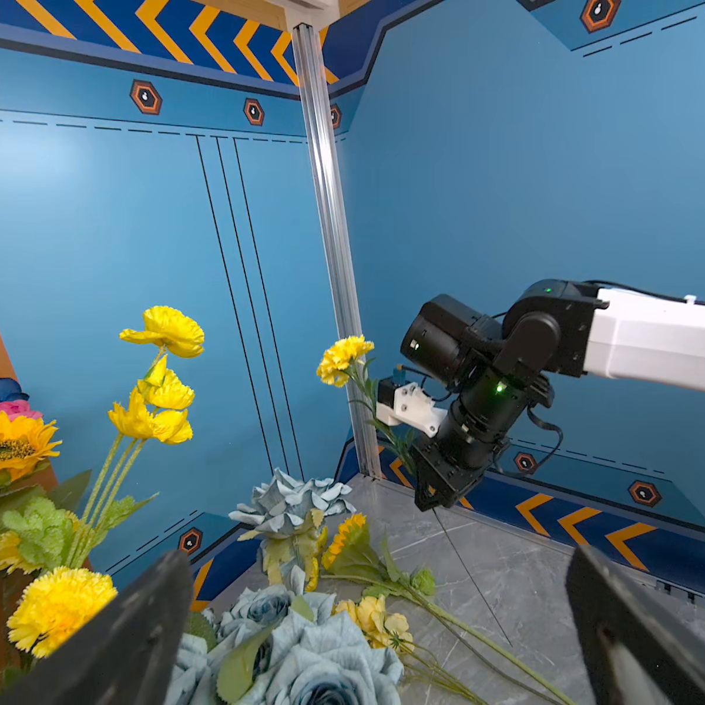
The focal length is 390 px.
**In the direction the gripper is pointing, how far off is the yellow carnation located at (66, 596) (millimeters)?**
126mm.

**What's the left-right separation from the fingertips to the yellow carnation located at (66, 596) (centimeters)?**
24.1cm left.

